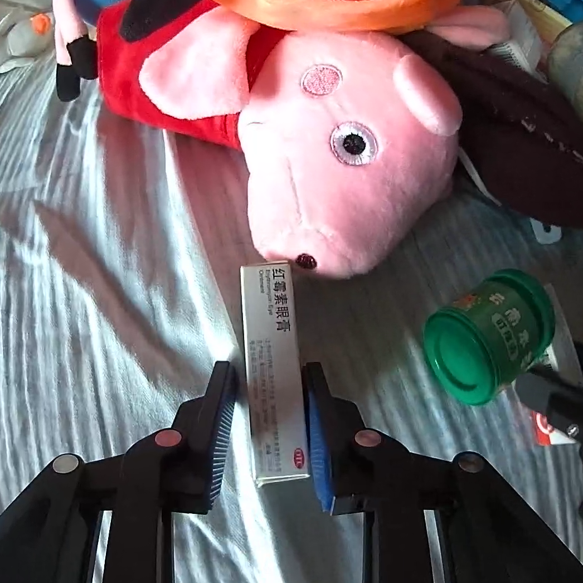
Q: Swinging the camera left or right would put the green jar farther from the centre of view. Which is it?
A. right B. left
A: B
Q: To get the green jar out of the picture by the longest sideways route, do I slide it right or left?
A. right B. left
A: B
